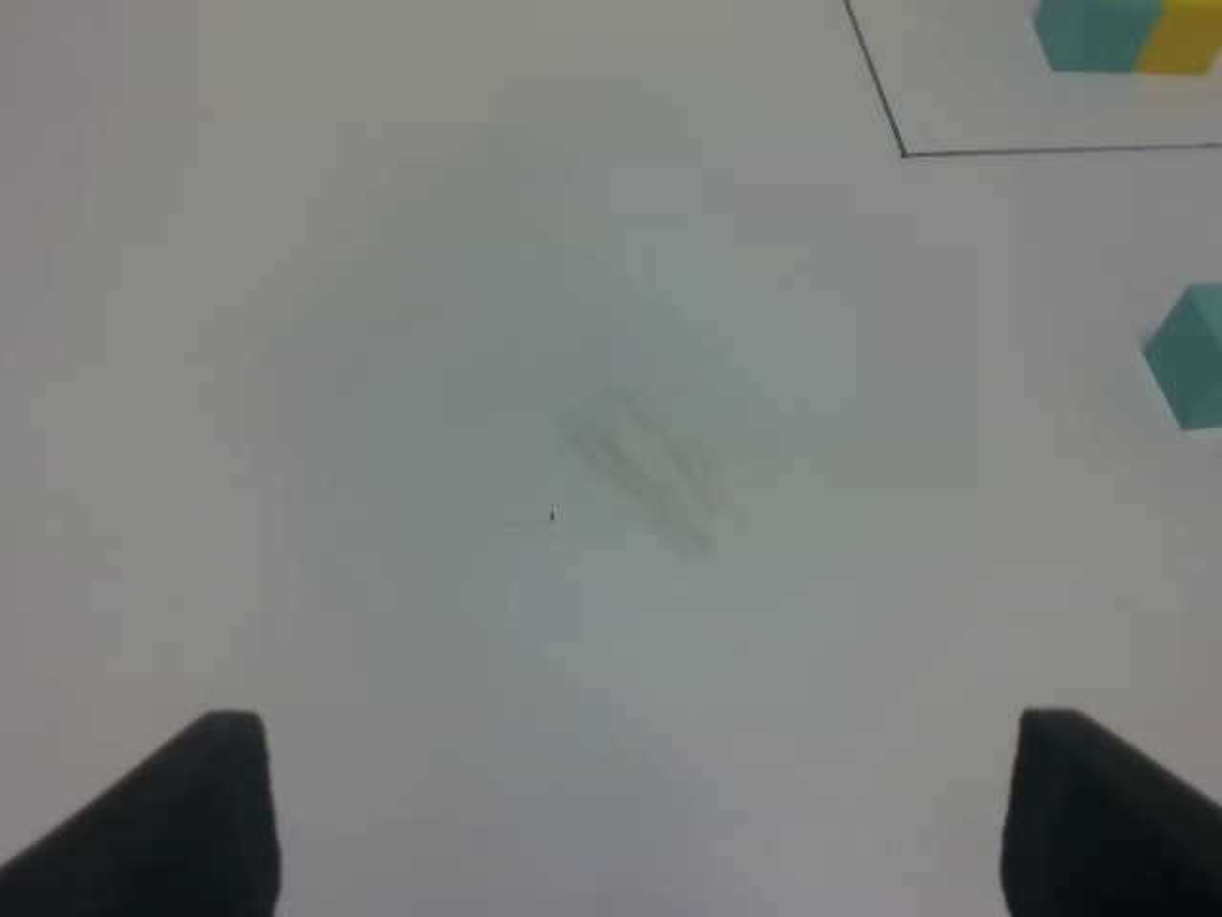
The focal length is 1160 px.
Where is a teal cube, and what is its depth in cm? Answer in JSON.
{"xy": [1196, 356], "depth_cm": 43.2}
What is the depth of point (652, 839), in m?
0.344
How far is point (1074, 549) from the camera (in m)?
0.408
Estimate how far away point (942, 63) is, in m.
0.558
